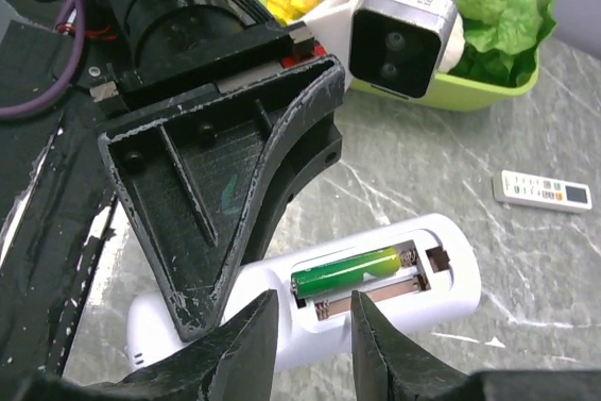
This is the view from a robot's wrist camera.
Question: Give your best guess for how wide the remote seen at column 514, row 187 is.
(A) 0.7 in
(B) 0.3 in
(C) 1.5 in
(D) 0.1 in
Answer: (C)

